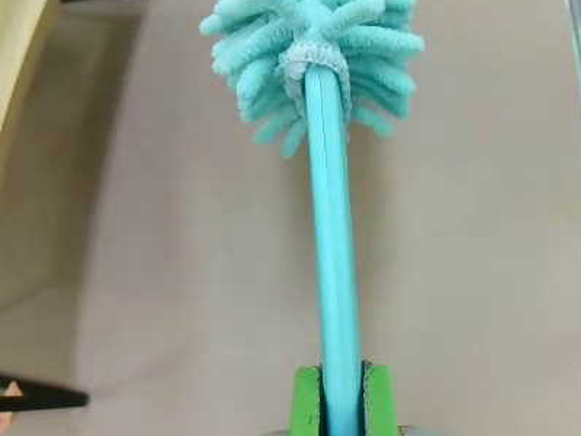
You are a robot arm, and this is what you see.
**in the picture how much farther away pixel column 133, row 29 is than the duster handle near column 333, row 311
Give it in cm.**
35.6cm

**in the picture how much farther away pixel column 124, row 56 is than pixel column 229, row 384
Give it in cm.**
9.7cm

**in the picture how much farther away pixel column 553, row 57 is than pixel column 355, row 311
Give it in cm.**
29.7cm

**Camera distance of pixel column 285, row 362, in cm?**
38.2cm

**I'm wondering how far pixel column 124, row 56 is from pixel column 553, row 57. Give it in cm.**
40.2cm

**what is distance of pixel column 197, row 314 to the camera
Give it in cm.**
40.0cm

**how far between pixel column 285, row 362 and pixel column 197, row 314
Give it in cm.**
7.7cm

